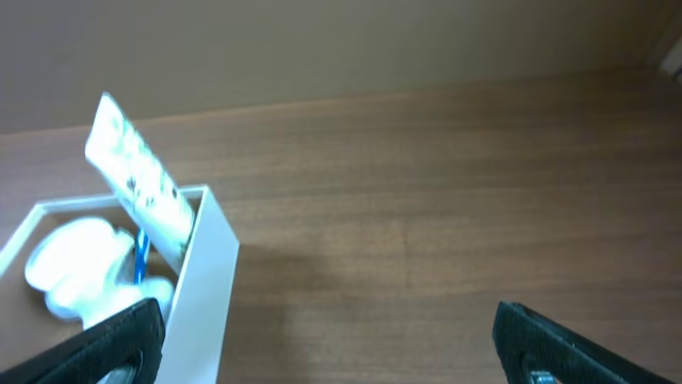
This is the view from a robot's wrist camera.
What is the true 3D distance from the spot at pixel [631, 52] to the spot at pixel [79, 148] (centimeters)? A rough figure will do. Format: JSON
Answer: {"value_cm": 97}
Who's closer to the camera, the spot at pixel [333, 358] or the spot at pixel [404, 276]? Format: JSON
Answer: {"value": "spot at pixel [333, 358]"}
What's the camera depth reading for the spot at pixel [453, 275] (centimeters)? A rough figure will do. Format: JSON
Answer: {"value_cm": 37}
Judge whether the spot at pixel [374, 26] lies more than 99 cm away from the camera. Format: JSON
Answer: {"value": false}
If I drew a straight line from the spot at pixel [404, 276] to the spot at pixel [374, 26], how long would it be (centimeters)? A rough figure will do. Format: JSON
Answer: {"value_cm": 38}
